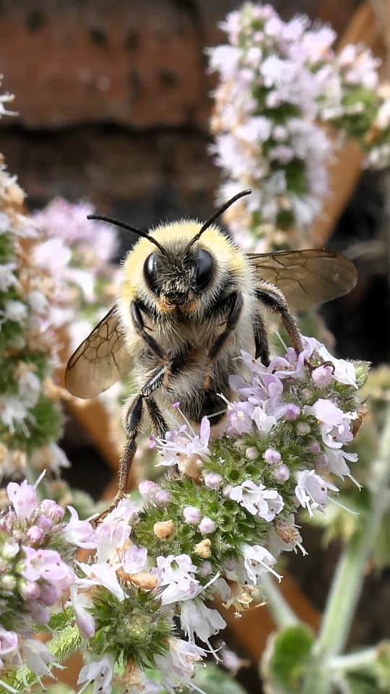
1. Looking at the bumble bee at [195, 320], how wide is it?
Approx. 18 millimeters.
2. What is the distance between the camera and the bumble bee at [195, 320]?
Approx. 78 millimeters.
